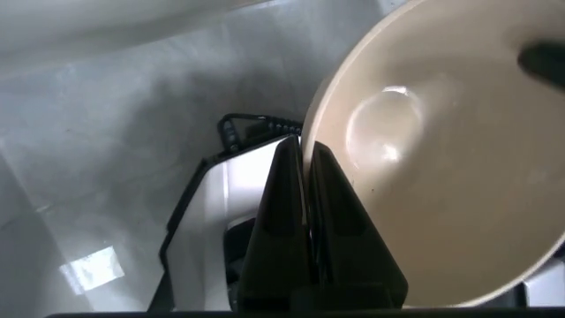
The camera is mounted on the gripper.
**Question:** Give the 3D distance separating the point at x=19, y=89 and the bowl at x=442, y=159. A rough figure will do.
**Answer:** 63 cm

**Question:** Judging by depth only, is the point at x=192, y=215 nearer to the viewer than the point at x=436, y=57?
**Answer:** No

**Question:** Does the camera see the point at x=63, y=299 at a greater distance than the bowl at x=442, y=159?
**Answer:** Yes

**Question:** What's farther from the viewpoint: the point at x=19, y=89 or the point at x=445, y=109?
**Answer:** The point at x=19, y=89

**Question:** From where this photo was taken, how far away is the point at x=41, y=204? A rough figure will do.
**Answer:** 54 cm

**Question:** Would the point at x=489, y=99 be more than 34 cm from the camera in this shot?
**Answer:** No

